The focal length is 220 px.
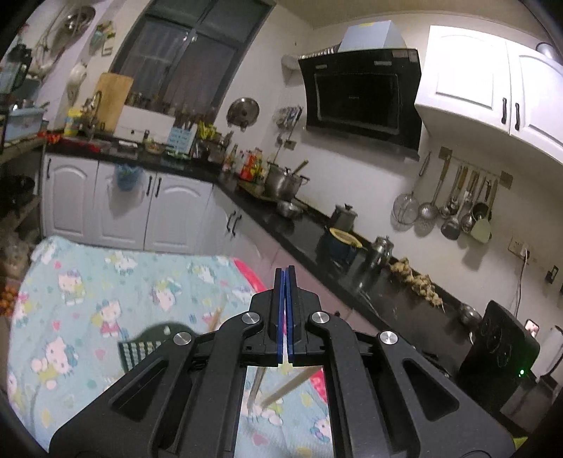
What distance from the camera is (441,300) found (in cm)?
72.9

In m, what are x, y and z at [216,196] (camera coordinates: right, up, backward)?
(-0.424, 0.184, -1.386)

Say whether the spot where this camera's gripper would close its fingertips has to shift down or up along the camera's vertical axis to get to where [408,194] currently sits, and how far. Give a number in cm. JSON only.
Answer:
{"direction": "up", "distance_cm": 18.9}

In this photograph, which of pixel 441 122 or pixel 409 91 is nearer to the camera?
pixel 441 122

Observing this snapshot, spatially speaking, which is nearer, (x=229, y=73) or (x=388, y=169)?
(x=388, y=169)

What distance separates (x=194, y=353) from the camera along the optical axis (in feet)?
0.203

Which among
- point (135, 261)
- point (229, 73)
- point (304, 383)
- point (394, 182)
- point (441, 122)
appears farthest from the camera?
point (229, 73)

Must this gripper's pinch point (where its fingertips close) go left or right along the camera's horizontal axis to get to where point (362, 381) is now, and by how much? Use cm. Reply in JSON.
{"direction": "right", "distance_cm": 2.3}

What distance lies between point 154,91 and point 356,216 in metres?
1.890

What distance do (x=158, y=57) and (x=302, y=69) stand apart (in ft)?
4.289

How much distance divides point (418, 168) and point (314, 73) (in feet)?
3.012

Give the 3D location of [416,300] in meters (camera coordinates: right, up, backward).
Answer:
(0.534, -0.298, -0.695)

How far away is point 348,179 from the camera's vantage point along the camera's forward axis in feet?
4.281

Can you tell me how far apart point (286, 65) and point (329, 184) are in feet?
4.615

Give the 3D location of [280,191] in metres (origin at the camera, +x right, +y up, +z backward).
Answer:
(-0.005, 0.200, -1.305)

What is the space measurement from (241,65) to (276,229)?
1702mm

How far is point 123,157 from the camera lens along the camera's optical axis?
1.003 meters

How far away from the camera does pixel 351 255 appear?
0.799 m

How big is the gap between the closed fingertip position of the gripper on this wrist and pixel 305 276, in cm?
63.7

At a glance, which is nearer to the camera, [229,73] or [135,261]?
[135,261]

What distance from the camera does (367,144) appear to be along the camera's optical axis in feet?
3.984

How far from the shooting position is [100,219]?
3.470ft

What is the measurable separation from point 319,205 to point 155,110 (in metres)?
1.562

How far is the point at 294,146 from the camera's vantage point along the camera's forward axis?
5.694 ft

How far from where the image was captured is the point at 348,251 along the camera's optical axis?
790 millimetres

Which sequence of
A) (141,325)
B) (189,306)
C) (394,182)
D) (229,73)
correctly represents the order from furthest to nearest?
(229,73) > (394,182) > (189,306) > (141,325)

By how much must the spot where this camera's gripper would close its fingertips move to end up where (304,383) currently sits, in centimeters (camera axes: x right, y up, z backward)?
(5.8, -34.7, -28.9)
